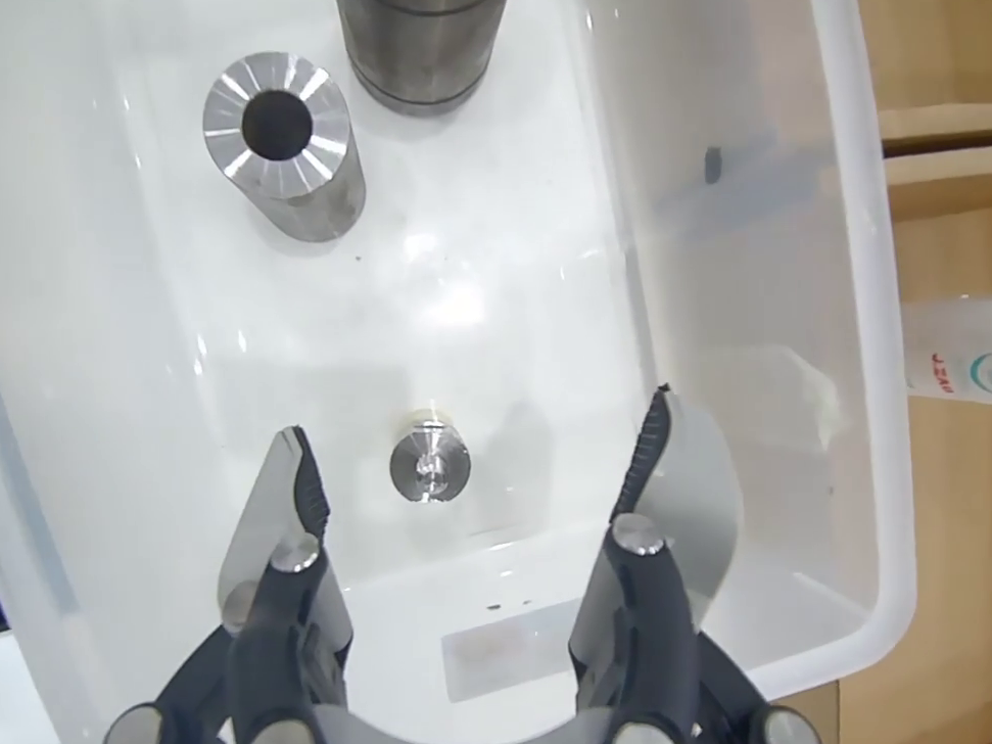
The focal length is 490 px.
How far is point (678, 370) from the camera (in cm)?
18.5
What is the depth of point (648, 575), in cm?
8.1
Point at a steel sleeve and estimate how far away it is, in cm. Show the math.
Location: (283, 143)
Edge pixels: (243, 191), (340, 95)
Apparent size = sqrt((340 - 243)**2 + (191 - 95)**2) = 136 px
Actual size ~ 3.6 cm
Distance = focal length * actual size / apparent size = 490 * 3.6 / 136 = 13.0 cm
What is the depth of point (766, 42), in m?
0.108
